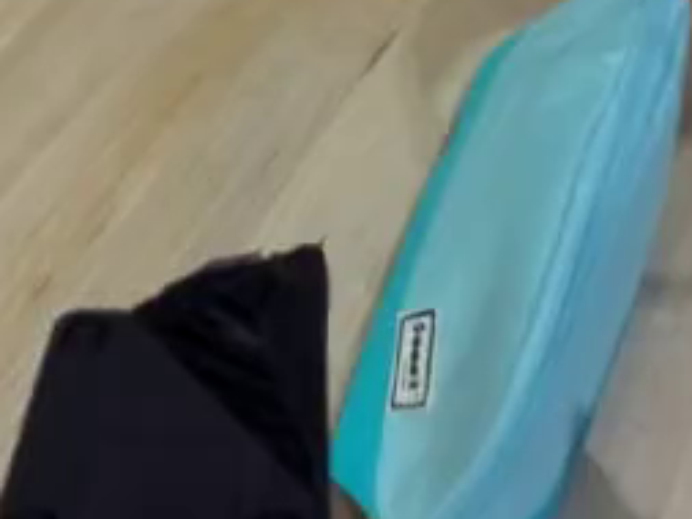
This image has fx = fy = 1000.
<question>Say the depth of the surface at 132,137. Report lengths in cm. Answer in JSON.</question>
<answer>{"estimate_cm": 40.6}</answer>
<question>Say the depth of the surface at 523,370. Report lengths in cm. Answer in JSON.</question>
<answer>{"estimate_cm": 30.7}</answer>
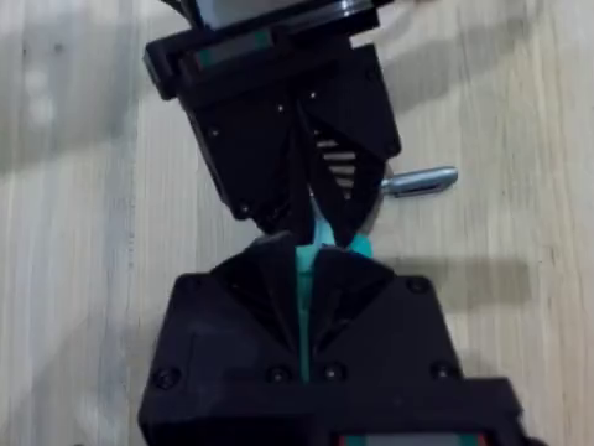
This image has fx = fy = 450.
<question>Say the depth of the surface at 118,160. Report lengths in cm. Answer in JSON.</question>
<answer>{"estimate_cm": 32.6}</answer>
<question>Say the depth of the surface at 151,51. Report lengths in cm. Answer in JSON.</question>
<answer>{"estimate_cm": 16.8}</answer>
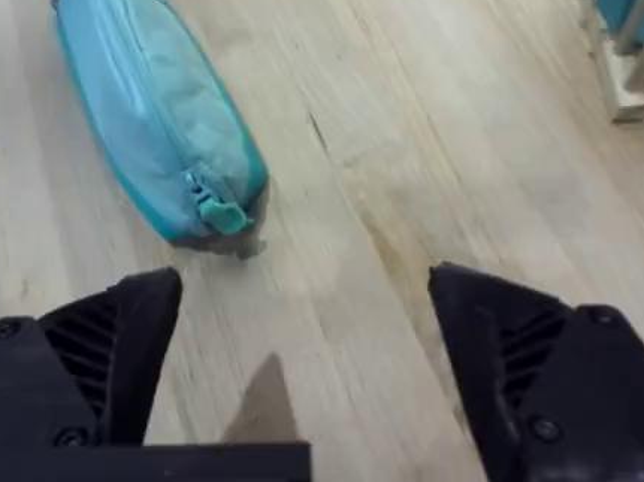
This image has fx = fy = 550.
<question>Say the depth of the surface at 203,87. Report lengths in cm. Answer in JSON.</question>
<answer>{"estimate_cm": 30.7}</answer>
<question>Say the depth of the surface at 496,75. Report lengths in cm. Answer in JSON.</question>
<answer>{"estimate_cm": 34.5}</answer>
